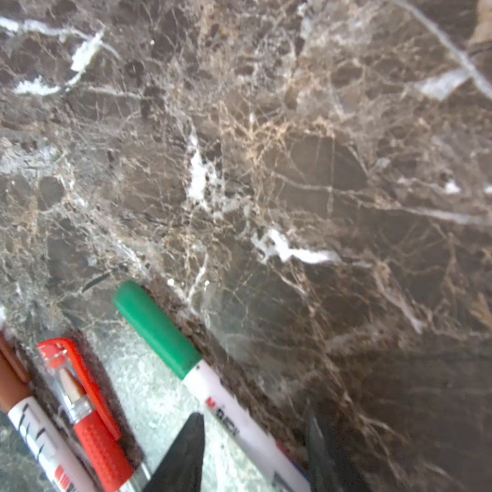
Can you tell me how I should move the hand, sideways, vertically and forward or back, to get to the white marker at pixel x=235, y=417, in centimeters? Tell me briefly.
0.6 cm to the left, 0.8 cm down and 0.1 cm forward, gripper frame.
